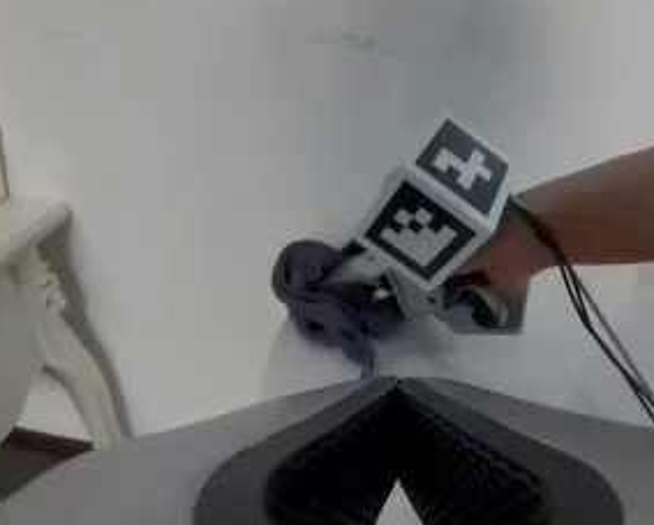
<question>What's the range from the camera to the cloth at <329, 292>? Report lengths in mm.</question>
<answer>318 mm</answer>
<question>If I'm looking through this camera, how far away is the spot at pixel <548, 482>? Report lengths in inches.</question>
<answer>2.2 in</answer>
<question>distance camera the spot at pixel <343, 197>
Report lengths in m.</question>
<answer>0.565 m</answer>
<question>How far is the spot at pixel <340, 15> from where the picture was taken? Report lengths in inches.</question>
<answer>16.6 in</answer>
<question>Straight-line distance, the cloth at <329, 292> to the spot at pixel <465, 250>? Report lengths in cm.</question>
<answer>15.3 cm</answer>
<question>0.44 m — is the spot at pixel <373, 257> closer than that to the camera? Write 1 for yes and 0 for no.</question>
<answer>1</answer>
